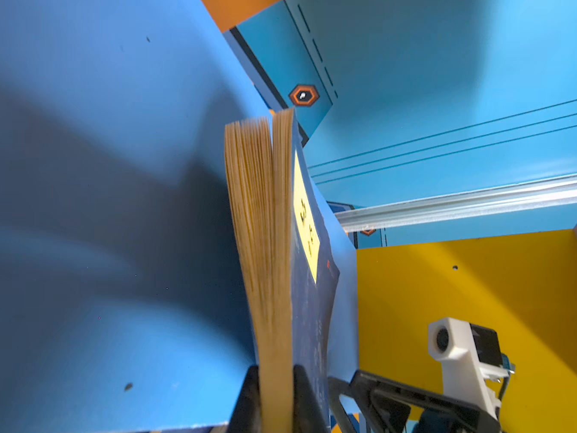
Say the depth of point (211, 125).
It's about 16.2 cm away.
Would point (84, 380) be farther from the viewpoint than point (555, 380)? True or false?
False.
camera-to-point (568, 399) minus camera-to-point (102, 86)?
Something like 18.5 cm.
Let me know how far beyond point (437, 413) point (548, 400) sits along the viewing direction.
Point (548, 400) is farther by 9.6 cm.
